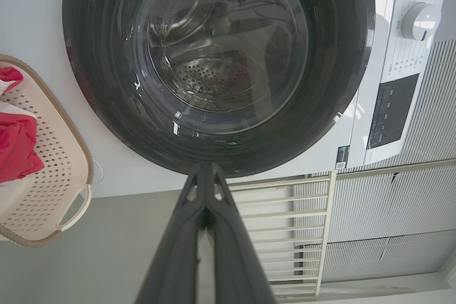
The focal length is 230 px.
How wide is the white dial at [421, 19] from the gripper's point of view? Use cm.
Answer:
4.8 centimetres
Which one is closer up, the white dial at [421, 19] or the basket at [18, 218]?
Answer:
the white dial
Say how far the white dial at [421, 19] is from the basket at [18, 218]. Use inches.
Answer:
30.6 inches
